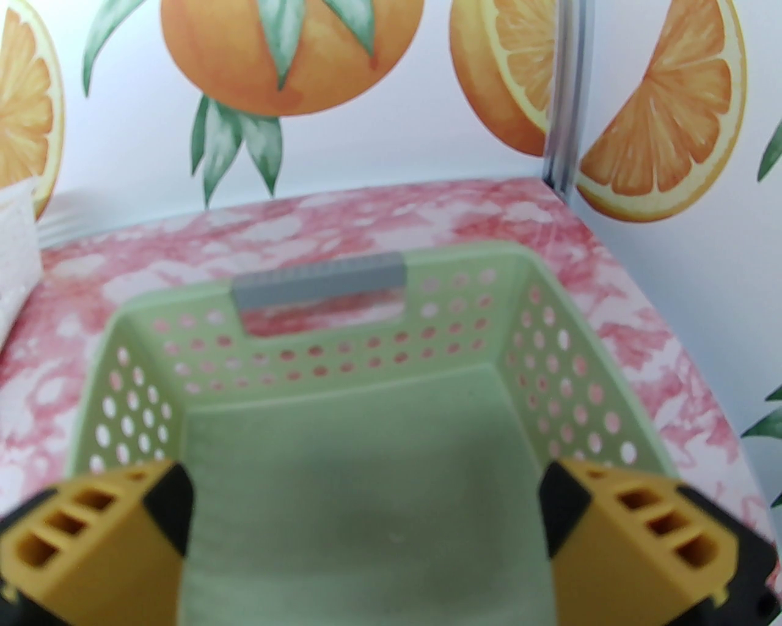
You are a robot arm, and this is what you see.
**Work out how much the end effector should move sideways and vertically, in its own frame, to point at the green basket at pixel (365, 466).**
Left by 0.1 in, then down by 3.1 in.

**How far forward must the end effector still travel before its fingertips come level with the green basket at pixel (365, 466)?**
Around 2.9 in.

